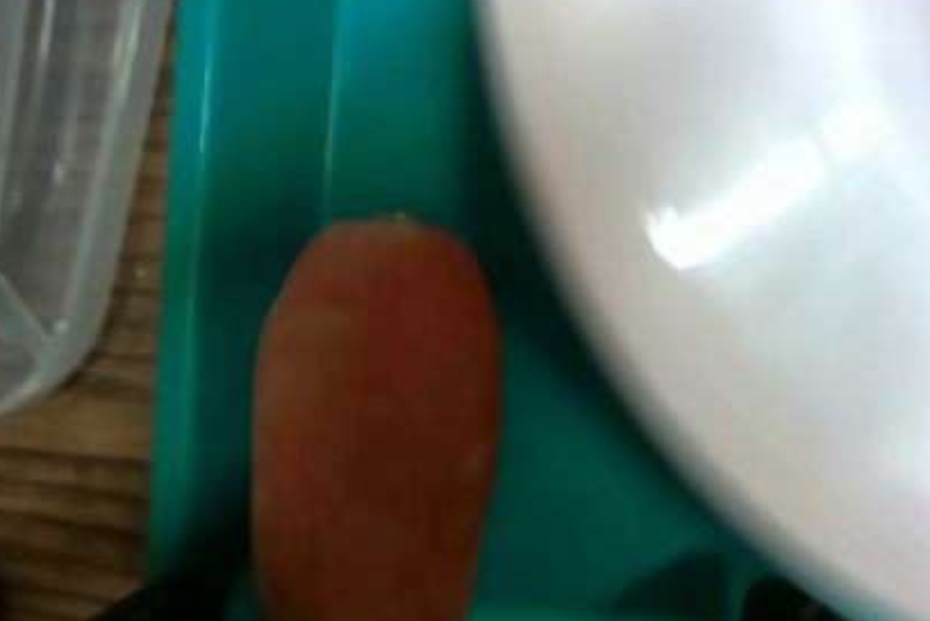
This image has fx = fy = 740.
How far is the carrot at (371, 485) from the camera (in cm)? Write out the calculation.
Real span ≈ 2.7 cm
Edge pixels: (255, 485), (490, 485)
Span in the image = 490 − 255 = 235 px
Distance from the camera = focal length × real span / span in the image = 740 × 2.7 / 235 = 8.5 cm
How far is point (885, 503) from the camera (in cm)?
9.7
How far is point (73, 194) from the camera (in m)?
0.104
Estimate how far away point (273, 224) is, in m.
0.098
